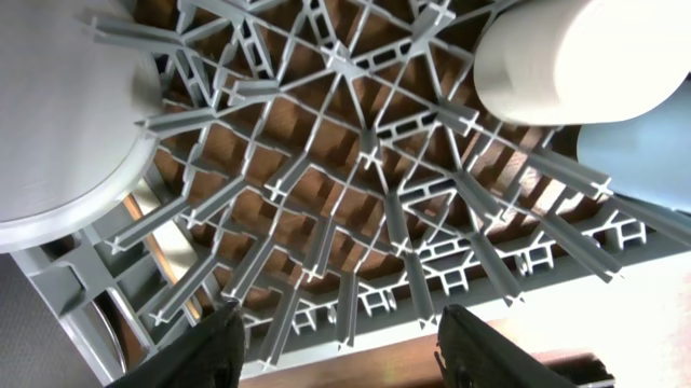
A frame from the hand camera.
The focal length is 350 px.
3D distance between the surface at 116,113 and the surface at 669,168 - 302 mm
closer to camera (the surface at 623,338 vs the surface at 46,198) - the surface at 46,198
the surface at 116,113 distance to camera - 207 mm
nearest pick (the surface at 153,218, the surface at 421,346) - the surface at 153,218
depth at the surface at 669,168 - 174 mm
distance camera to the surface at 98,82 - 201 mm
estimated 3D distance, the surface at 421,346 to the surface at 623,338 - 180 mm
